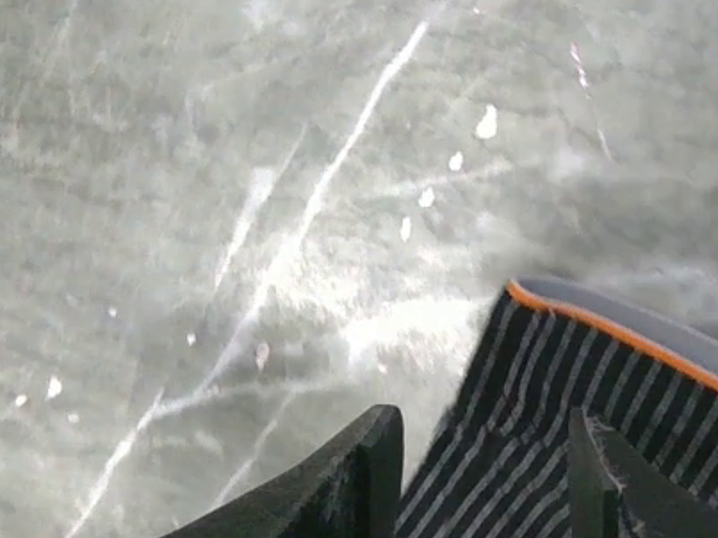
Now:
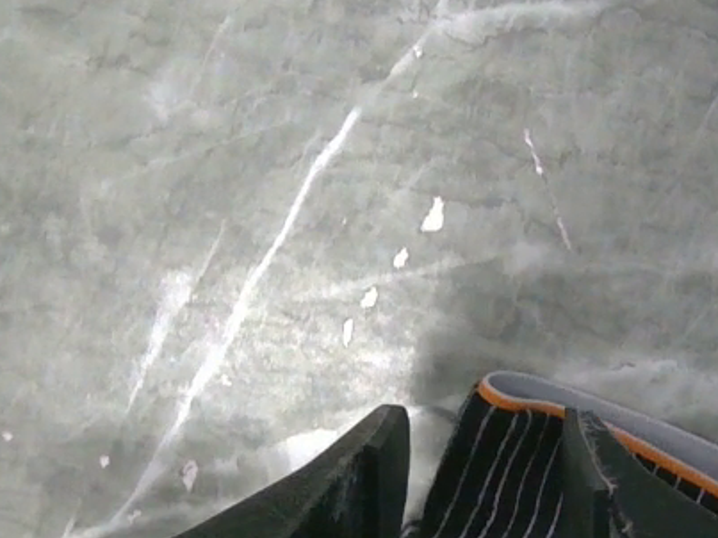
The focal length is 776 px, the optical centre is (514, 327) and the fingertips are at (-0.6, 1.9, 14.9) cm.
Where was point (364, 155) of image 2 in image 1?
[428, 65]
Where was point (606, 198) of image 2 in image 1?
[643, 111]
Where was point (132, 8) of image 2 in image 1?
out of view
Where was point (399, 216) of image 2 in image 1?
[457, 122]
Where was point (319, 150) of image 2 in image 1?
[390, 59]
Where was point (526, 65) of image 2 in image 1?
out of view
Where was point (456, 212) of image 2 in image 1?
[507, 121]
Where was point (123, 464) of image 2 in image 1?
[207, 342]
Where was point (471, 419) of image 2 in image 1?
[498, 314]
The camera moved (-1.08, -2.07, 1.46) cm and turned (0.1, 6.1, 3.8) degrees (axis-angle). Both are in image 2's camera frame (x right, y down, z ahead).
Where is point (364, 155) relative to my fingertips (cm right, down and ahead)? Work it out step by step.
Match in image 1: (428, 65)
Lens distortion: small
Corrected for the turn = (428, 65) rotated by (-0.1, -6.1, -3.8) degrees = (326, 71)
Shift in y = 71 - 155 = -84 px
Pixels from centre = 71 - 327 = -256 px
Depth = (focal length * move down - pixels from centre * move ahead) / shift = (776 * (-2.07) - (-256) * 1.46) / (-84) = (-1606.32 - (-373.76)) / (-84) = -1232.56 / (-84) = 14.7 cm
Right of the camera = (x - centre x) * depth / focal length = (364 - 514) * 14.7 / 776 = -2.8 cm
Down from the camera = (y - centre y) * depth / focal length = (155 - 327) * 14.7 / 776 = -3.3 cm
From the fingertips = (right, down, depth) - fingertips = (-2.8, -3.3, 14.7) - (-0.6, 1.9, 14.9) = (-2.2, -5.2, -0.2) cm
Would closing now pinch that exact spot? no
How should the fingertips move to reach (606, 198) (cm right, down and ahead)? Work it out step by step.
Match in image 1: (643, 111)
Lens distortion: small
Corrected for the turn = (643, 111) rotated by (-0.1, -6.1, -3.8) degrees = (545, 110)
Shift in y = 110 - 198 = -88 px
Pixels from centre = 110 - 327 = -217 px
Depth = (focal length * move down - pixels from centre * move ahead) / shift = (776 * (-2.07) - (-217) * 1.46) / (-88) = (-1606.32 - (-316.82)) / (-88) = -1289.5 / (-88) = 14.7 cm
Right of the camera = (x - centre x) * depth / focal length = (606 - 514) * 14.7 / 776 = 1.7 cm
Down from the camera = (y - centre y) * depth / focal length = (198 - 327) * 14.7 / 776 = -2.4 cm
From the fingertips = (right, down, depth) - fingertips = (1.7, -2.4, 14.7) - (-0.6, 1.9, 14.9) = (2.3, -4.3, -0.2) cm
Would closing now pinch that exact spot? no
